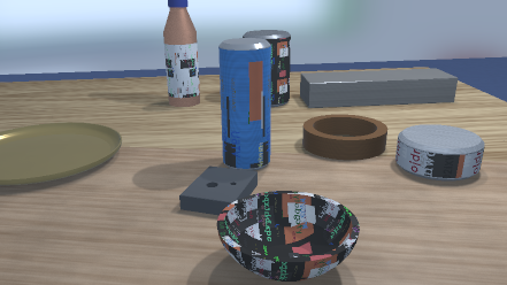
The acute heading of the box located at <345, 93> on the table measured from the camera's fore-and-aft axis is 84°.
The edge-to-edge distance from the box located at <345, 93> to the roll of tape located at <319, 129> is 0.12 meters.
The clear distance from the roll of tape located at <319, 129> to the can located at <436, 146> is 0.02 meters.
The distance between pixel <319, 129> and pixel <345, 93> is 0.16 meters.
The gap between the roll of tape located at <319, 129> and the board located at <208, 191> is 0.11 meters.
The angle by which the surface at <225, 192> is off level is 0°.
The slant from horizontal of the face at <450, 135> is 0°.
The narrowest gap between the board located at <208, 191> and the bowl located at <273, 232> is 0.04 meters.
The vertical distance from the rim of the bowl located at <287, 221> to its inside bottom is 0.03 meters.
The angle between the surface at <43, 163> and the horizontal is 0°.
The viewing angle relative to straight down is 70°.
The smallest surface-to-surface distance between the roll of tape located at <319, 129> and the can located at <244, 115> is 0.05 meters.
